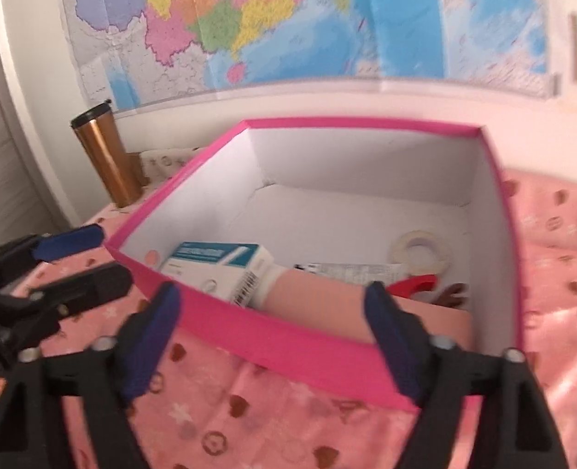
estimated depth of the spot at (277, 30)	11.1 inches.
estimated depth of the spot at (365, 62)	10.7 inches.
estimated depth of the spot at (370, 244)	11.5 inches.
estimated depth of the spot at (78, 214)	45.7 inches.
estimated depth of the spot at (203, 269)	9.0 inches.
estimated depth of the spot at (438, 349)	2.8 inches.
